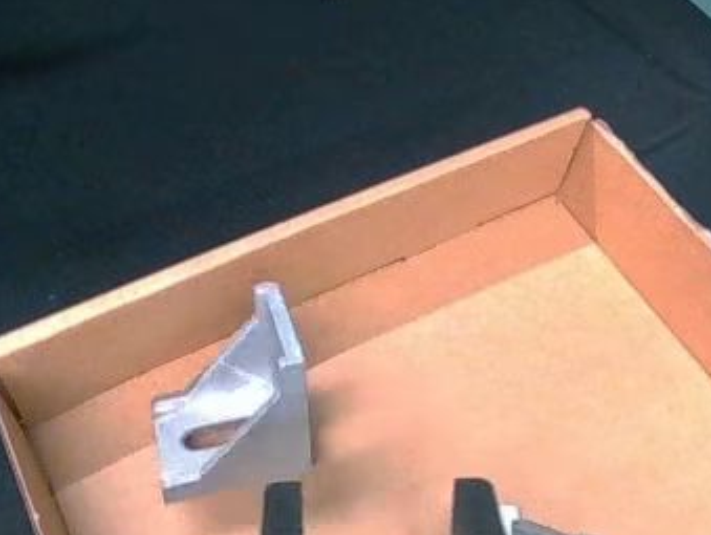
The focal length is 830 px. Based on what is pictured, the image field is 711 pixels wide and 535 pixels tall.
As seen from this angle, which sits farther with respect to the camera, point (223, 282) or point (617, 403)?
point (617, 403)

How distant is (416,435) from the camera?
0.246 m

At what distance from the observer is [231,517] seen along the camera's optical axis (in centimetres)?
22.6

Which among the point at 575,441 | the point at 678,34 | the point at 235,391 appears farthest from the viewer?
the point at 678,34

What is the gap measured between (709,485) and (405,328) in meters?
0.100

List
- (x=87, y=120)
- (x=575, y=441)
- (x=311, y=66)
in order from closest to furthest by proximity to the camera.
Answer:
(x=575, y=441), (x=87, y=120), (x=311, y=66)

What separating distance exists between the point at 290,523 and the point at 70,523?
0.100 meters

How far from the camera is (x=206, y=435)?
0.725 feet

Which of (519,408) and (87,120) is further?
(87,120)

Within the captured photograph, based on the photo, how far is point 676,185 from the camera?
0.312 metres

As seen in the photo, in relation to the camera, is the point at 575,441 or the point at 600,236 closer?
the point at 575,441

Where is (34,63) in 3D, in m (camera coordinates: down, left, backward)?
(-0.079, 0.124, -0.309)

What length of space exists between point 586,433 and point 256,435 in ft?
0.341

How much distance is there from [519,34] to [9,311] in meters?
0.231

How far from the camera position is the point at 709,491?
248 millimetres

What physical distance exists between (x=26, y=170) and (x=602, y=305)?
20.2 centimetres

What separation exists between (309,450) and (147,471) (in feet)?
0.155

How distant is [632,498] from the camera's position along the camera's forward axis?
24.4 centimetres

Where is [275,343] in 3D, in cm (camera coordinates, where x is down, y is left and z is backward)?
(1.9, 2.1, -21.2)

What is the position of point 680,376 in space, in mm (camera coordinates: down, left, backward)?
(34, -102, -267)

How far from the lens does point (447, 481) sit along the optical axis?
9.43 inches

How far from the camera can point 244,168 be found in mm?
294

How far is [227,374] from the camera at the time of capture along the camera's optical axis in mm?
222
